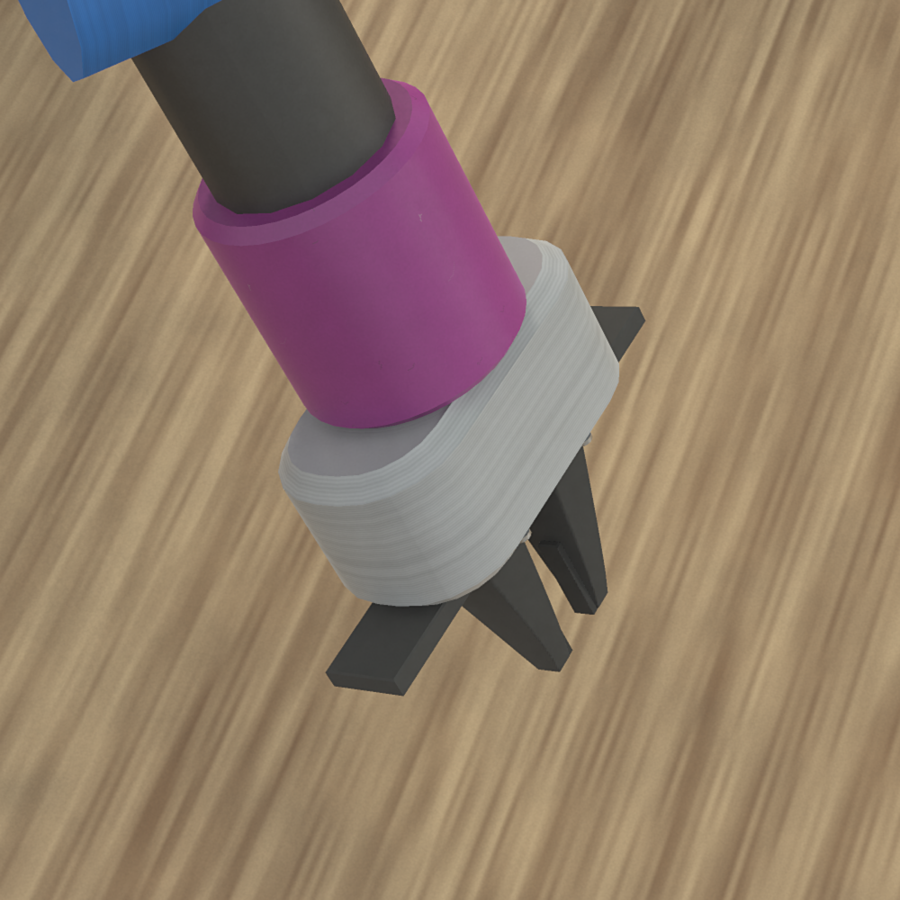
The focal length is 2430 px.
Prompt: How far back from the lens is the surface at (541, 635)? Answer in a sentence.
Response: As far as I can tell, the surface at (541, 635) is 62.7 cm from the camera.

Prompt: Length of the straight line joining the surface at (541, 635) and the surface at (600, 424)? Answer in a sentence.
Response: The vector from the surface at (541, 635) to the surface at (600, 424) has a length of 16.2 cm.

Prompt: Depth-wise, the surface at (600, 424) or the surface at (354, 674): which comes first? Answer in a sentence.
Response: Of the two, the surface at (600, 424) and the surface at (354, 674), the one nearest the camera is the surface at (354, 674).

Prompt: Estimate depth: the surface at (849, 854). Answer in a sentence.
Response: The camera sees the surface at (849, 854) at a depth of 70.8 cm.

Prompt: Give me the depth of the surface at (525, 585). Answer in a sentence.
Response: The surface at (525, 585) appears at a camera distance of 61.6 cm.

Prompt: How much more distant from the viewpoint is the surface at (680, 449) than the surface at (376, 634)? Answer in a sentence.
Response: Relative to the surface at (376, 634), the surface at (680, 449) is further back by 18.2 cm.

Prompt: What distance is there between the surface at (849, 854) and the surface at (680, 449)? Answer in a sentence.
Response: The direct distance between the surface at (849, 854) and the surface at (680, 449) works out to 14.1 cm.

